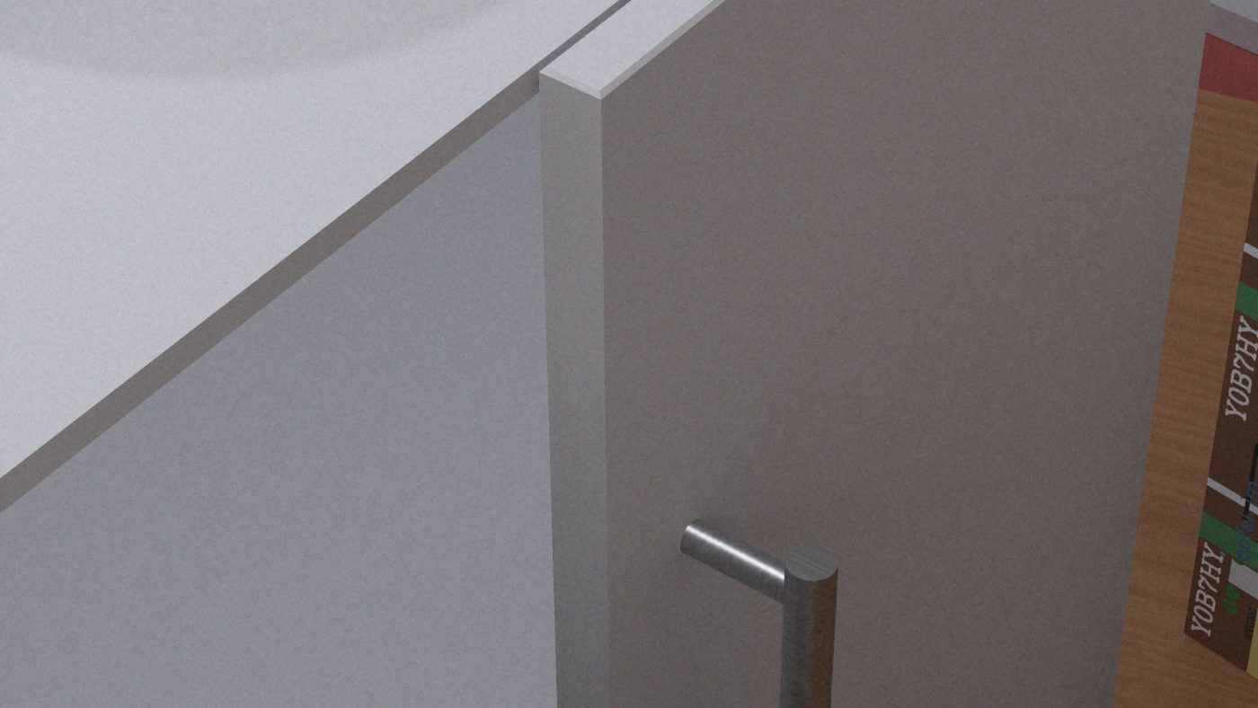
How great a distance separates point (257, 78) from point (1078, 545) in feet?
1.23

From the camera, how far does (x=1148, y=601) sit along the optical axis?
1.00 m

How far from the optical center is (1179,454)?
105.1 cm

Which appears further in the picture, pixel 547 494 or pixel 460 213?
pixel 460 213

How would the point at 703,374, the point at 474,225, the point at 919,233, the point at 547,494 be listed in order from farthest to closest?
the point at 474,225 → the point at 547,494 → the point at 919,233 → the point at 703,374

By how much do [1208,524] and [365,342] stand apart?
0.29 metres

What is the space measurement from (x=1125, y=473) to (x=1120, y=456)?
1.0cm

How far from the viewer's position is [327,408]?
2.565ft

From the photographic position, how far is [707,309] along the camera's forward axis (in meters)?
0.63

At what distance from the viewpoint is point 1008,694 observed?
879 millimetres

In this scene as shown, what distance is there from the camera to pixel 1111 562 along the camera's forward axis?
0.91 metres

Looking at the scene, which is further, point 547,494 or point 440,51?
point 547,494

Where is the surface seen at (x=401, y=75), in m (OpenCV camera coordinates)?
(-0.041, -0.050, 0.570)

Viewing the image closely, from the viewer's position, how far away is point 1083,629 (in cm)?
91.0

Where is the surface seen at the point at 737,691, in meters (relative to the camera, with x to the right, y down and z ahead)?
(0.024, 0.076, 0.722)

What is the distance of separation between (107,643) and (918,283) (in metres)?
0.20

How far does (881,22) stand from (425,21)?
0.358ft

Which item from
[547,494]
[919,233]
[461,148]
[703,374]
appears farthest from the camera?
[547,494]

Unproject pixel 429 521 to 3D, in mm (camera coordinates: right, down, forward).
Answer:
(-47, 39, 752)

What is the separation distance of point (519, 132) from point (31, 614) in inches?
8.27

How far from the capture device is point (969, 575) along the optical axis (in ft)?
2.67

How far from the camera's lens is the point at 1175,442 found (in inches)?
41.56
